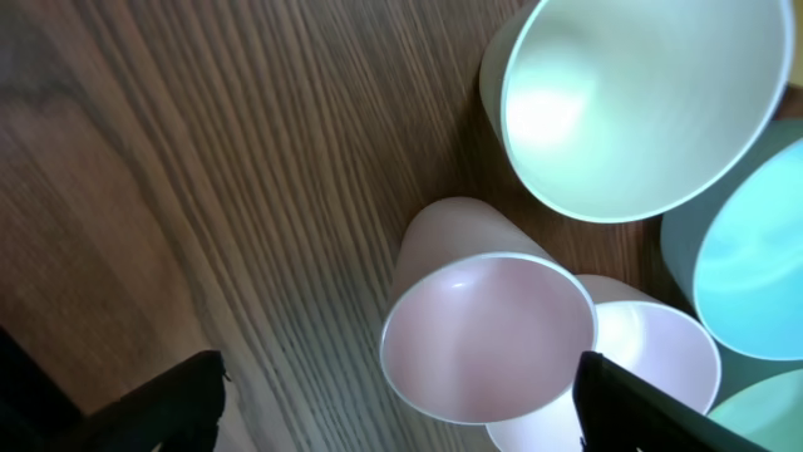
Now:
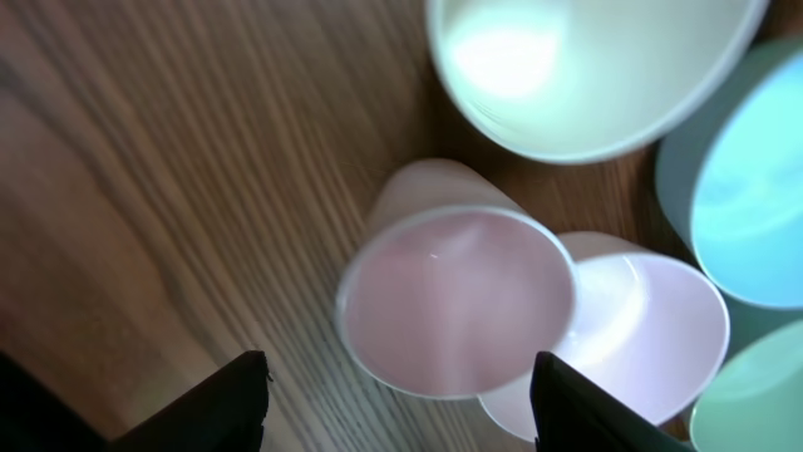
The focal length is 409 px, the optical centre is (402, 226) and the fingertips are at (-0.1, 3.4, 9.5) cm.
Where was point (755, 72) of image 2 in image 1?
[770, 149]
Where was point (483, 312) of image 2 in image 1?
[499, 346]
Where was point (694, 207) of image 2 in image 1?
[698, 263]
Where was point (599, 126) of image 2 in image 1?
[621, 197]
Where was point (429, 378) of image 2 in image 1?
[448, 404]
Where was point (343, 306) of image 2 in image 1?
[383, 333]
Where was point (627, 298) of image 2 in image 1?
[628, 340]
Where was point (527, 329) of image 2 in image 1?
[541, 366]
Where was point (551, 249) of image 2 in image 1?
[577, 296]
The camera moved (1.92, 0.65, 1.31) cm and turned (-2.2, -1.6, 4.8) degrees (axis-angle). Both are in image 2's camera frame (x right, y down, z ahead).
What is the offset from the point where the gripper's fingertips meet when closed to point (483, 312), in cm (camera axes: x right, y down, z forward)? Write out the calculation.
Match in image 1: (499, 346)
Lens distortion: small
With the camera's turn undone = (499, 346) rotated by (2.2, 1.6, -4.8) degrees = (519, 321)
Shift in x = 519 - 483 = 36 px
Pixels from centre = 519 - 402 = 117 px
Depth = (focal length * move right - pixels from centre * move ahead) / shift = (409 * 1.92 - 117 * 1.31) / 36 = (785.28 - 153.27) / 36 = 632.01 / 36 = 17.6 cm
Right of the camera = (x - centre x) * depth / focal length = (483 - 402) * 17.6 / 409 = 3.5 cm
Down from the camera = (y - centre y) * depth / focal length = (312 - 226) * 17.6 / 409 = 3.7 cm
Offset = (right, down, depth) - fingertips = (3.5, 3.7, 17.6) - (-0.1, 3.4, 9.5) = (3.6, 0.3, 8.1) cm
Between the fingers? no
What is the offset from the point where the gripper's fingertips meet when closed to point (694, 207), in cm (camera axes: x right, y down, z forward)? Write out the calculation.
Match in image 1: (698, 263)
Lens distortion: small
With the camera's turn undone = (698, 263) rotated by (2.2, 1.6, -4.8) degrees = (717, 222)
Shift in x = 717 - 694 = 23 px
Pixels from centre = 717 - 402 = 315 px
Depth = (focal length * move right - pixels from centre * move ahead) / shift = (409 * 1.92 - 315 * 1.31) / 23 = (785.28 - 412.65) / 23 = 372.63 / 23 = 16.2 cm
Right of the camera = (x - centre x) * depth / focal length = (694 - 402) * 16.2 / 409 = 11.6 cm
Down from the camera = (y - centre y) * depth / focal length = (207 - 226) * 16.2 / 409 = -0.8 cm
Offset = (right, down, depth) - fingertips = (11.6, -0.8, 16.2) - (-0.1, 3.4, 9.5) = (11.7, -4.2, 6.7) cm
Between the fingers? no
